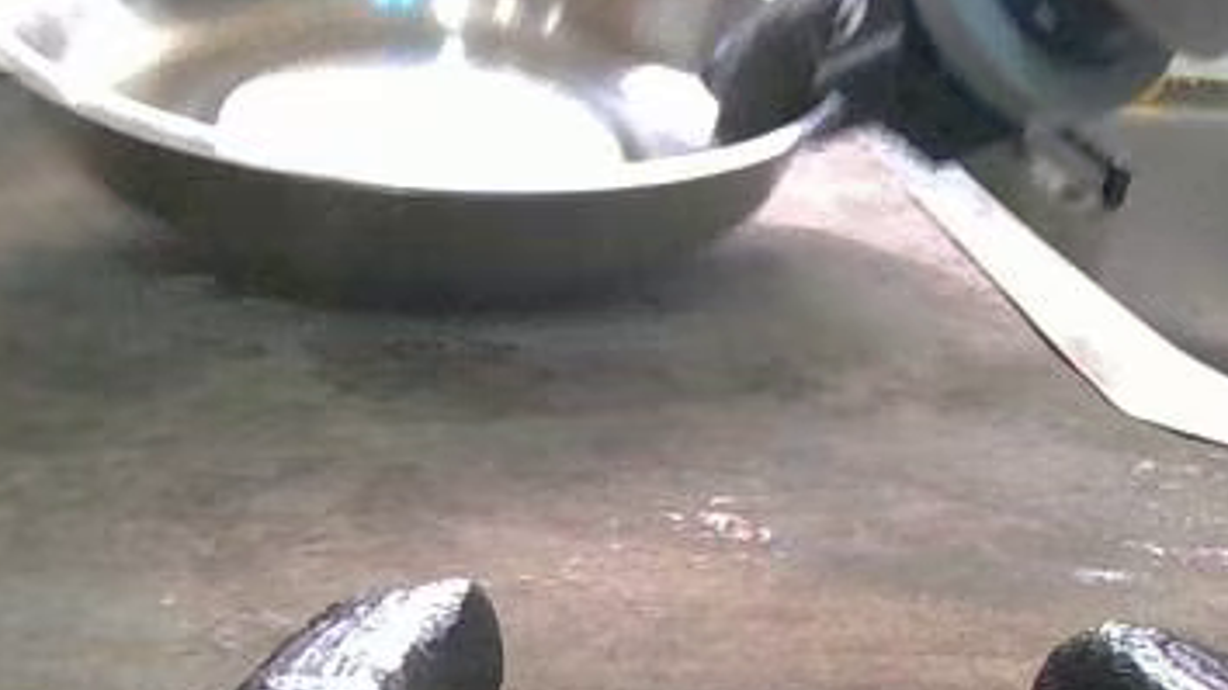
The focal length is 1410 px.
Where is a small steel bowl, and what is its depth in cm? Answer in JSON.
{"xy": [386, 84], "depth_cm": 34.0}
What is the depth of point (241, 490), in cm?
19.2
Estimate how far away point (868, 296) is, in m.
0.307
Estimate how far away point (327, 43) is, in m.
0.342
